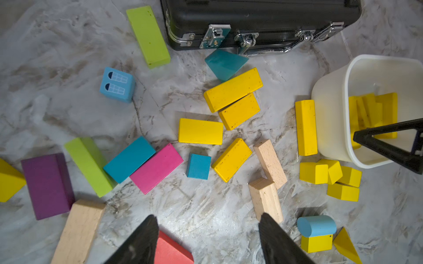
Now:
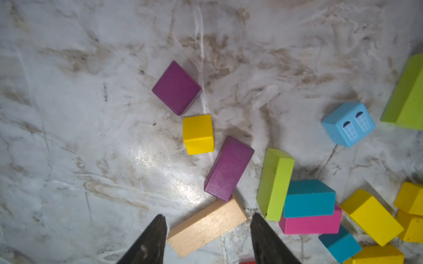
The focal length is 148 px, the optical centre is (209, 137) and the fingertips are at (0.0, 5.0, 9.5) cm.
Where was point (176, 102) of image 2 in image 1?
out of view
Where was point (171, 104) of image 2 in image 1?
out of view
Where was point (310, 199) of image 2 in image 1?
[127, 155]
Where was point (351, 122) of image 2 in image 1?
[110, 82]
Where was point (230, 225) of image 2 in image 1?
[91, 226]
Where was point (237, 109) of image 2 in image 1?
[21, 133]
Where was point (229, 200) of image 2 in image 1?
[70, 207]
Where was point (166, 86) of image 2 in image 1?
out of view
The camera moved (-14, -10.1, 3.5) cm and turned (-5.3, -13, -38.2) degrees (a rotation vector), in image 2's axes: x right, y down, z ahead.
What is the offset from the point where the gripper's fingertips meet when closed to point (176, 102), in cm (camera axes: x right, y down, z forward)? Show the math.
Match in image 1: out of view, so can't triangulate
Estimated depth ~ 12.1 cm
Right of the camera ~ -2.6 cm
Down from the camera ~ -2.6 cm
From the fingertips = (right, down, depth) - fingertips = (-2.6, -2.6, 12.1) - (0.0, 5.0, 9.5) = (-2.6, -7.6, 2.6) cm
Between the fingers? no
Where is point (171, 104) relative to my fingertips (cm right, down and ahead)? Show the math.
Match in image 1: out of view, so can't triangulate
Estimated depth ~ 12.1 cm
Right of the camera ~ -3.0 cm
Down from the camera ~ -2.5 cm
From the fingertips = (right, down, depth) - fingertips = (-3.0, -2.5, 12.1) - (0.0, 5.0, 9.5) = (-3.0, -7.5, 2.6) cm
Between the fingers? no
